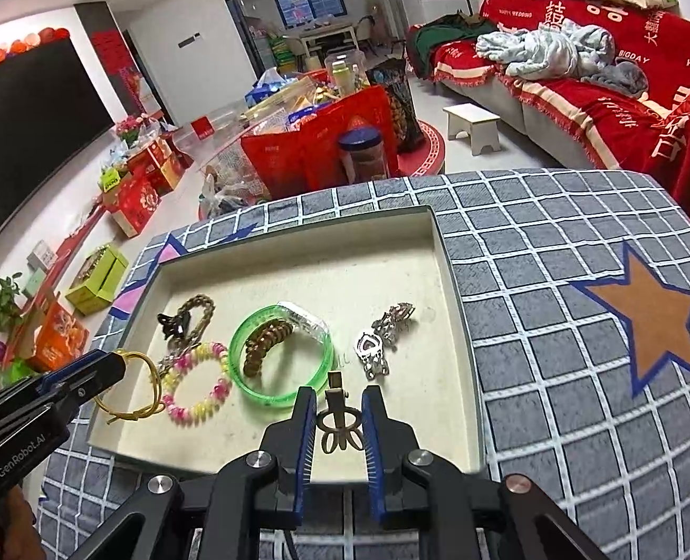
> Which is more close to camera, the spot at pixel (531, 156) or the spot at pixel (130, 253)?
the spot at pixel (531, 156)
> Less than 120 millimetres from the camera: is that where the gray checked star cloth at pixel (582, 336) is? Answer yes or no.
no
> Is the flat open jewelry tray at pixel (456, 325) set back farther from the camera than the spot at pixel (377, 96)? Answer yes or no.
no
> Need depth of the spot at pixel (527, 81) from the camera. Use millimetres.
1018 millimetres
